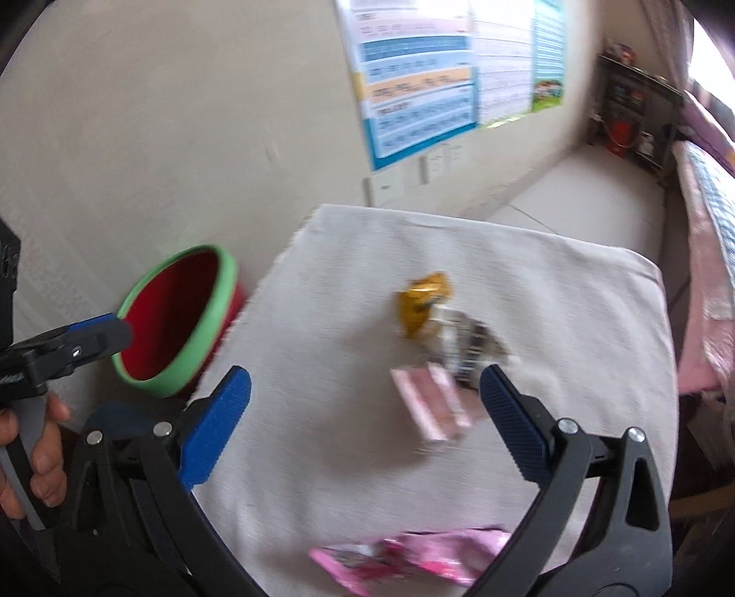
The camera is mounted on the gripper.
<question>Could you figure out which of the white cloth at (574, 284) and the pink packet at (432, 400) is farther away?</question>
<answer>Farther: the white cloth</answer>
<question>Tell me whether the spot at (128, 250) is closer to the camera than the spot at (260, 432).</question>
<answer>no</answer>
<question>Quick one: depth of the yellow wrapper at (423, 296)?</question>
<answer>Looks like 25.3 cm.</answer>
<question>How far is the spot at (251, 415) from me, looking through this camera?</question>
<answer>Its depth is about 24.0 cm.</answer>
<question>Tell me how far into the scene the spot at (384, 284) sits, measured from the camera.</question>
<answer>The depth is 31.5 cm.</answer>
<question>What's the z-distance of the spot at (301, 178) from the camera?</question>
<answer>Around 49.4 cm.</answer>
<question>From the camera's point of view, is the spot at (336, 160) more than 20 cm away?</question>
<answer>yes</answer>
